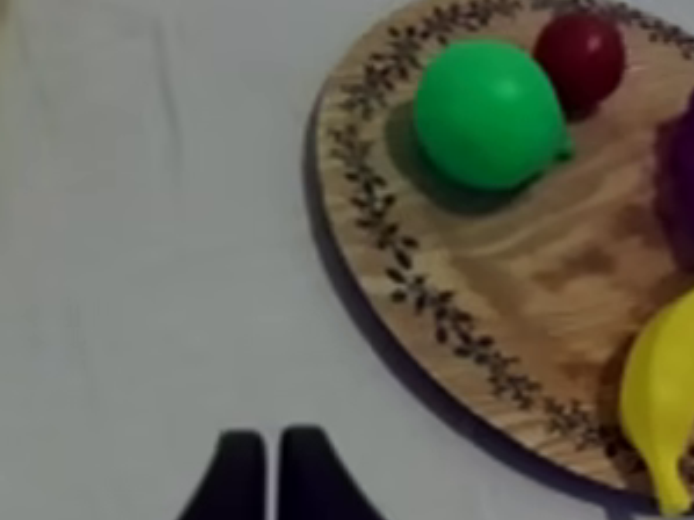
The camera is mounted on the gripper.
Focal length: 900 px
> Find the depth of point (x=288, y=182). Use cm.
40.8
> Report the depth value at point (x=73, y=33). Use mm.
447
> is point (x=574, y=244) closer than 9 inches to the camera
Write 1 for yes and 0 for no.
0
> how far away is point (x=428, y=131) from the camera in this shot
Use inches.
15.6
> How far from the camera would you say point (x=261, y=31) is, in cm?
47.2
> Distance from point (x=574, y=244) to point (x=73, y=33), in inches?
10.9
